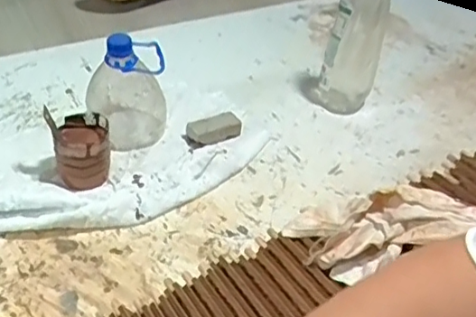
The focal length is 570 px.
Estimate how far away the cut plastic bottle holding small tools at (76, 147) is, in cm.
65.4
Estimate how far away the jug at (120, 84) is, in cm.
70.4
